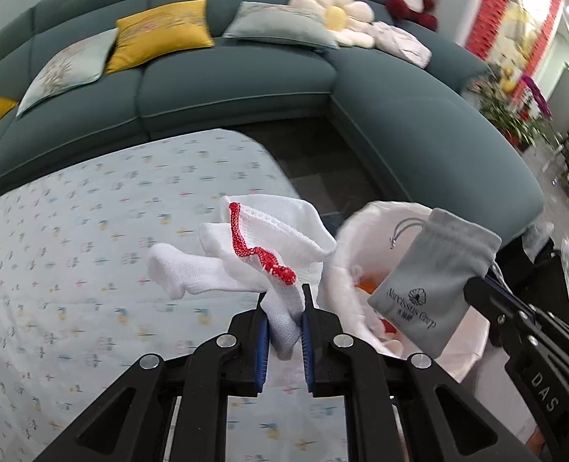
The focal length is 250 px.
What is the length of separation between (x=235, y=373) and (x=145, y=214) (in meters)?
0.297

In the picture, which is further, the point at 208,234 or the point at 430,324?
the point at 430,324

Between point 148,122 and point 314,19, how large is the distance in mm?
765

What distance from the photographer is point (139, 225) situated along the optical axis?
0.958 feet

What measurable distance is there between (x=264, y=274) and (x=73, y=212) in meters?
0.366

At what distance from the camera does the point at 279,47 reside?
30.51 inches

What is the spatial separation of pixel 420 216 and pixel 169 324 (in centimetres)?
35.2

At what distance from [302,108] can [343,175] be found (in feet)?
1.072

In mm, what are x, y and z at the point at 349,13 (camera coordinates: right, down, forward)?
(351, -1166, 962)

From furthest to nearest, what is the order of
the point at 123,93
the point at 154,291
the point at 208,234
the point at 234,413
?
the point at 123,93, the point at 154,291, the point at 234,413, the point at 208,234

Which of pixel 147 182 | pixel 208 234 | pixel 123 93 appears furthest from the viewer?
pixel 123 93

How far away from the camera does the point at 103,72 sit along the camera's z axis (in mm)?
620

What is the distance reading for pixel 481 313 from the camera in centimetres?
10.9

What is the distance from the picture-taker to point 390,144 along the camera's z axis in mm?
621

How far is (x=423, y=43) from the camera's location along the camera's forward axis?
101.4 cm

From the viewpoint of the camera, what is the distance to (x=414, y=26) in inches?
41.47

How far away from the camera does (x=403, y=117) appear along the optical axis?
24.18 inches

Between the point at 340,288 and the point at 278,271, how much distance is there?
155 mm

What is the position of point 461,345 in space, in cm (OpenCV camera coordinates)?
(23.9, 15.6, 25.6)

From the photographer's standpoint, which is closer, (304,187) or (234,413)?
(234,413)

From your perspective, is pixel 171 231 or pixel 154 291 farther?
pixel 171 231

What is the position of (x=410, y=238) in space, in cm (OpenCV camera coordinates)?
(20.1, 1.3, 37.0)

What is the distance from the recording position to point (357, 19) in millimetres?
986
